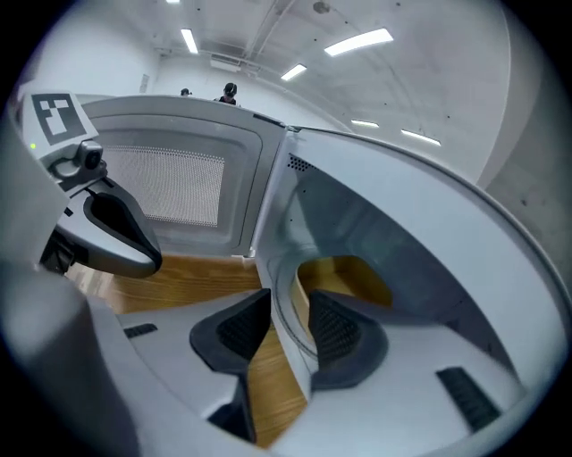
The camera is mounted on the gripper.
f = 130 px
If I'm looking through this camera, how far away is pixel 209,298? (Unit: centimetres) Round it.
18 cm.

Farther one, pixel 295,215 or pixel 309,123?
Pixel 309,123.

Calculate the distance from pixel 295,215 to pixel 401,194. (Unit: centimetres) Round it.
20 cm.

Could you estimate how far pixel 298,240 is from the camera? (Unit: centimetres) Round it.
28 cm.

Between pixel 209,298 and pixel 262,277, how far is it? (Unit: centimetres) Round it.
9 cm.

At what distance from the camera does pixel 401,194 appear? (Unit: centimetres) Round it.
5 cm.

